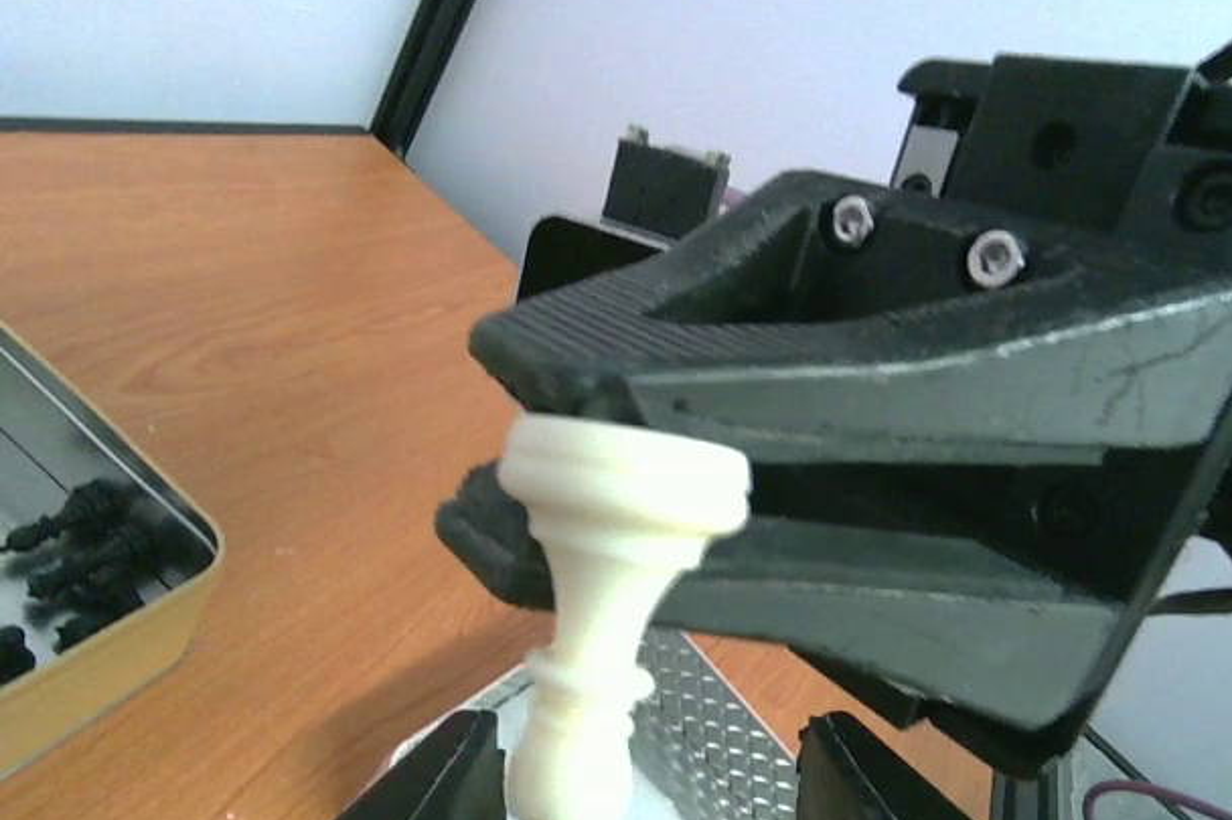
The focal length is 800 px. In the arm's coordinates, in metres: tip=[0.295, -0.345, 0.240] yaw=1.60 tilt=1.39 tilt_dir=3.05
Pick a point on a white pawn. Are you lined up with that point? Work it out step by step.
White pawn: pixel (629, 503)
Spot straight below the gripper: (653, 765)
Offset right in the image ≈ -0.027 m
Offset up in the image ≈ -0.009 m, ignoring height (the point only appears above the landing spot because of the viewpoint)
Image right, in the arm's axes = (cos(yaw), sin(yaw)) = (cos(1.60), sin(1.60)) = (-0.029, 1.000)
Image up, in the arm's axes = (-sin(yaw), cos(yaw)) = (-1.000, -0.029)
Move = offset right × image right + offset up × image up = -0.027 × (-0.029, 1.000) + (-0.009) × (-1.000, -0.029) = (0.010, -0.027) m
Target = tip + move = (0.295, -0.345) + (0.010, -0.027) = (0.305, -0.372) m
Distance to move = √(0.010² + (-0.027)²) = 0.029 m
Lined up (within 0.02 m)? 0.029 ≥ 0.02, so no
